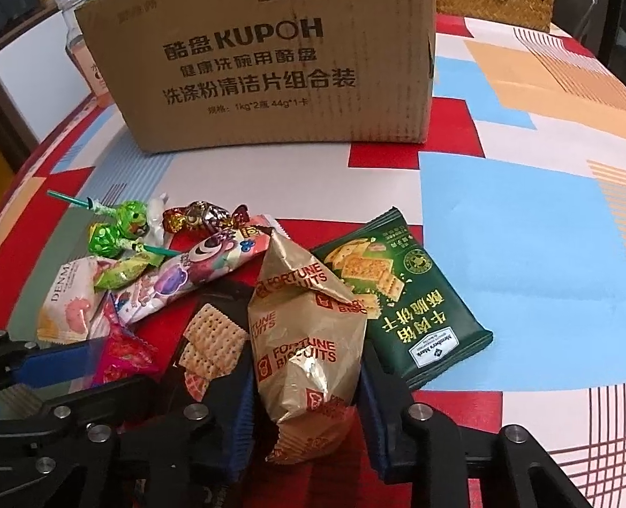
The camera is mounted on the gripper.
Q1. I'd like the distance from the camera to the surface at (583, 229). In metres, please. Tell me briefly.
A1. The surface at (583, 229) sits about 0.158 metres away.

Q2. I'd like the distance from the camera to the surface at (383, 269). In metres, please. Tell me briefly.
A2. The surface at (383, 269) sits about 0.151 metres away.

Q3. I'd like the distance from the camera to the surface at (88, 273). In metres, please. Tell me briefly.
A3. The surface at (88, 273) sits about 0.161 metres away.

Q4. I'd like the distance from the camera to the surface at (213, 244). In metres, please. Tell me briefly.
A4. The surface at (213, 244) sits about 0.168 metres away.

Q5. I'd like the distance from the camera to the surface at (267, 489). In metres, please. Tell me briefly.
A5. The surface at (267, 489) sits about 0.110 metres away.

